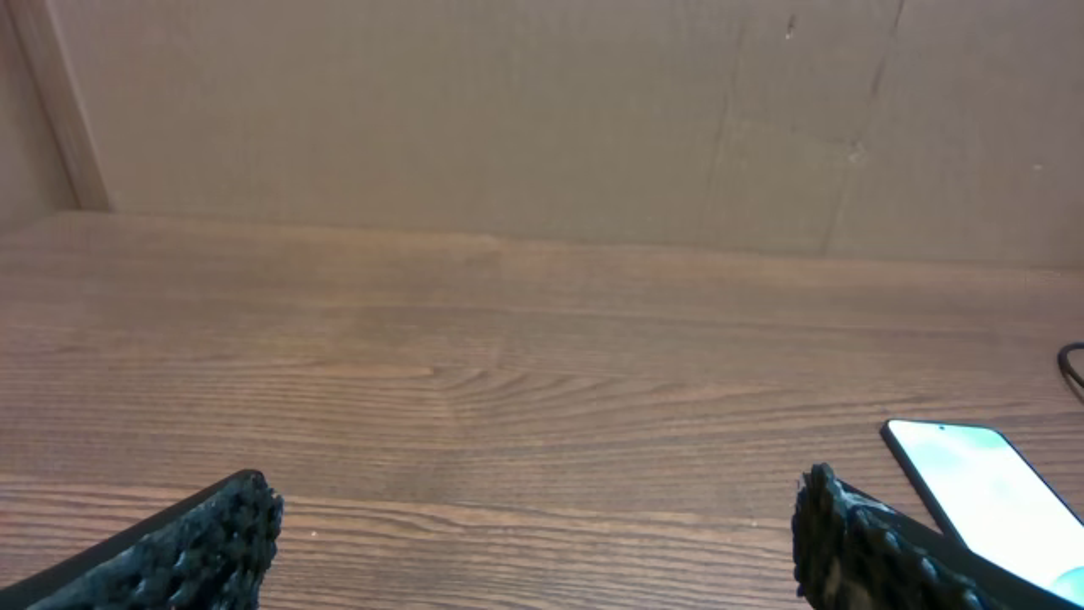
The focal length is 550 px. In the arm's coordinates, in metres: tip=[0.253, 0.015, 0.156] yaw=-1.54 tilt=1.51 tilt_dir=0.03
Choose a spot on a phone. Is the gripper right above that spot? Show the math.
Phone: at (995, 507)
Where the gripper would land: below the picture
Gap right in the picture ≈ 0.267 m
Gap up in the picture ≈ 0.146 m
Picture right, in the arm's axes = (cos(yaw), sin(yaw)) = (cos(-1.54), sin(-1.54)) = (0.031, -1.000)
Picture up, in the arm's axes = (-sin(yaw), cos(yaw)) = (1.000, 0.031)
Move = gap right * picture right + gap up * picture up = 0.267 * (0.031, -1.000) + 0.146 * (1.000, 0.031) = (0.154, -0.262) m
Target = tip + move = (0.253, 0.015) + (0.154, -0.262) = (0.407, -0.247) m
Distance to move = sqrt(0.154^2 + (-0.262)^2) = 0.304 m
Lined up (within 0.02 m)? 0.304 >= 0.02, so no
